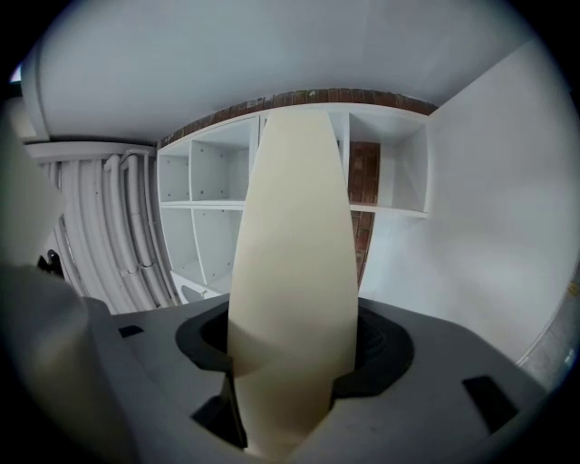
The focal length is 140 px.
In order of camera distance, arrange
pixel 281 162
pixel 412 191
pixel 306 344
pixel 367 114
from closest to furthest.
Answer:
1. pixel 306 344
2. pixel 281 162
3. pixel 367 114
4. pixel 412 191

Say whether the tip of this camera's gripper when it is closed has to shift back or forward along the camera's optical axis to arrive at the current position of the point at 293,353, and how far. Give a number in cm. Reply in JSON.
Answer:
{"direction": "back", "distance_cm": 4.4}

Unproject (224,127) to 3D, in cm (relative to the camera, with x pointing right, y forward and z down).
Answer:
(-23.6, 38.9, -35.5)

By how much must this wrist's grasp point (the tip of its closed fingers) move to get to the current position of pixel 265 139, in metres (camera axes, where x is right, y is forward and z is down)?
(-0.018, 0.011, -0.139)

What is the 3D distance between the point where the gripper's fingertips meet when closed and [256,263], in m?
0.042

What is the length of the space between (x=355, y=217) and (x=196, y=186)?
754 millimetres

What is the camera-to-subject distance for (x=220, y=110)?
687mm

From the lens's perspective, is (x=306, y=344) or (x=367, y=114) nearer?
(x=306, y=344)

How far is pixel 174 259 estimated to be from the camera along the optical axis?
69.2 centimetres

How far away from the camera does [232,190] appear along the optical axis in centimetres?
70.9

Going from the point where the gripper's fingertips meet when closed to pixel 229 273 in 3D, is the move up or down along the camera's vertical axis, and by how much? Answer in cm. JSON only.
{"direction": "down", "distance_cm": 20.6}

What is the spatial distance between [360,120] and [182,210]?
0.987 m

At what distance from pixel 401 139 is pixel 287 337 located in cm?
63.4

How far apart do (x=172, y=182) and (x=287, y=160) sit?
34.52 inches

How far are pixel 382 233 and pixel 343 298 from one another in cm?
59.7

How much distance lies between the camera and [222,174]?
0.643 meters

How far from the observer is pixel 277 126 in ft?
0.404

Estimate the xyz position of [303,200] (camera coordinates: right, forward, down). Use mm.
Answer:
(8, 98, -20)

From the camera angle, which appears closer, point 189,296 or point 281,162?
point 281,162

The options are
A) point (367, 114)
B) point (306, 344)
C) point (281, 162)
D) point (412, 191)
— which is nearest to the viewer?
point (306, 344)

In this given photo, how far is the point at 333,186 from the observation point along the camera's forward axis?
0.332 ft

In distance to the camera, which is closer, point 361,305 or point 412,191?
point 361,305

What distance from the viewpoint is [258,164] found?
108mm

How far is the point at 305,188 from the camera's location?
10.1 centimetres

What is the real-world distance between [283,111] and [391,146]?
56.8 cm

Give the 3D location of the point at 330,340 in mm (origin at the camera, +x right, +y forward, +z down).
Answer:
(23, 66, 66)

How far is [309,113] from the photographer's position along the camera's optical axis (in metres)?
0.131
